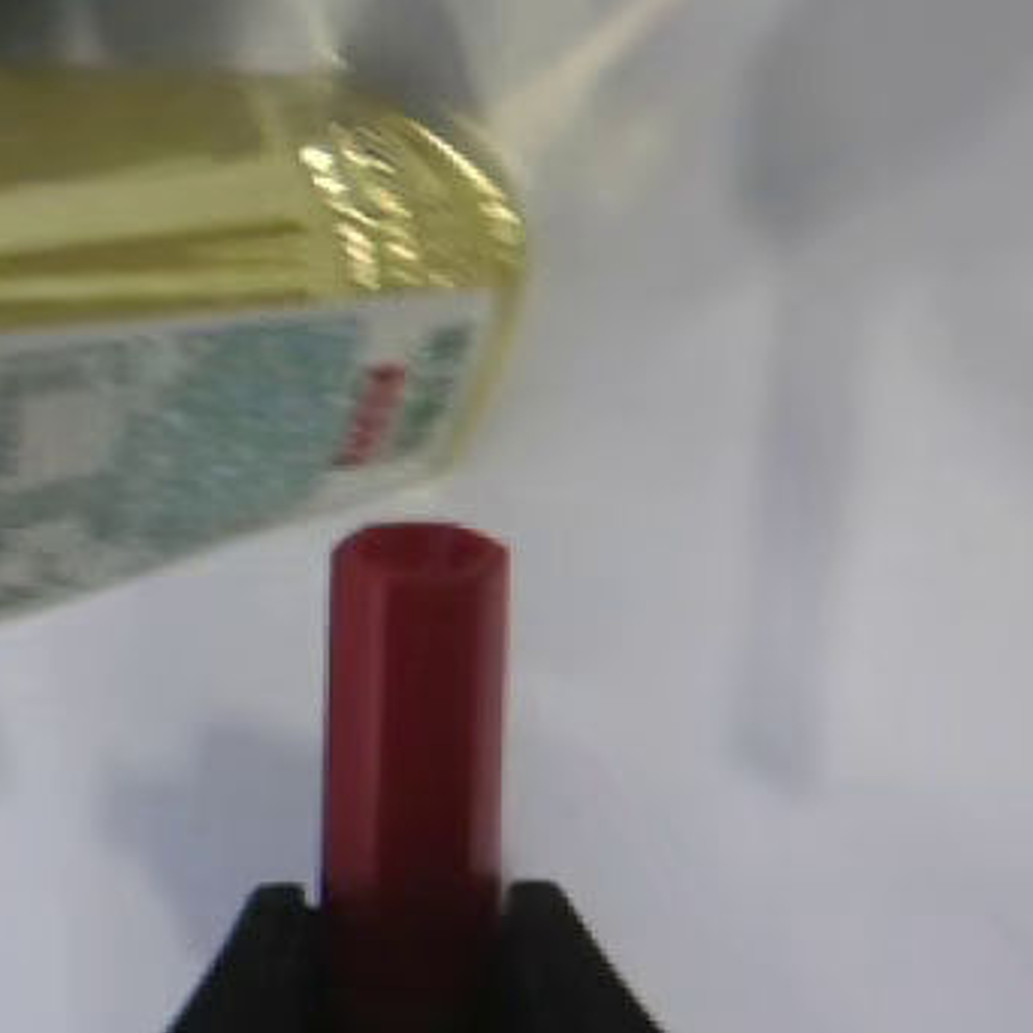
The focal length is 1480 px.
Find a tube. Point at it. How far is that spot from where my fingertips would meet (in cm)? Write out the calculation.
Where the fingertips would meet: at (396, 928), depth ≈ 12.1 cm
Tube: at (412, 735), depth ≈ 9.9 cm
Forward = object depth - fingertip depth = 9.9 - 12.1 = -2.2 cm
Right of the fingertips ≈ 0.1 cm
Down from the fingertips ≈ -1.8 cm
Distance = √(forward² + right² + down²) = √((-2.2)² + 0.1² + (-1.8)²) = 2.8 cm
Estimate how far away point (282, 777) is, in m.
0.321
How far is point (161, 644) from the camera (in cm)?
33.4
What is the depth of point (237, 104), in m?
0.219
